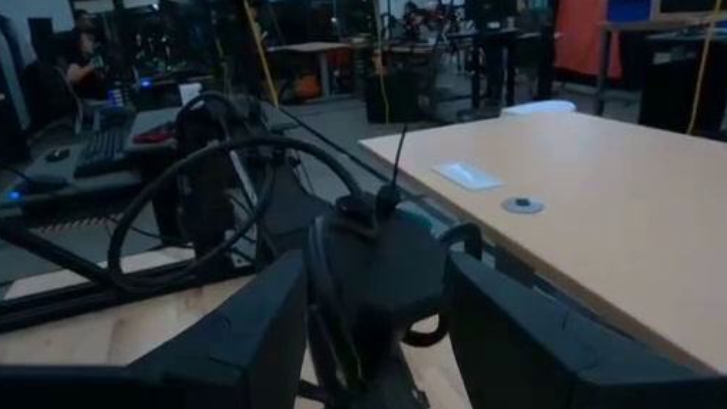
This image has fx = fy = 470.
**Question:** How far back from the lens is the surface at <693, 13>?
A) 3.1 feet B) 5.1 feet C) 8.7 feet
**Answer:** C

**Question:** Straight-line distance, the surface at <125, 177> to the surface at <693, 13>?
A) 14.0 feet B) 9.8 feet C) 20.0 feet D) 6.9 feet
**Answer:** B

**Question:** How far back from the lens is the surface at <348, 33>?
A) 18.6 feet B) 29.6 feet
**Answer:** A

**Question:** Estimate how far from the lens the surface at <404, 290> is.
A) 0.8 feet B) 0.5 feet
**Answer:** A

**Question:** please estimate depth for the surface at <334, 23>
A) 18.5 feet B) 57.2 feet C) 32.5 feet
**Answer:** A

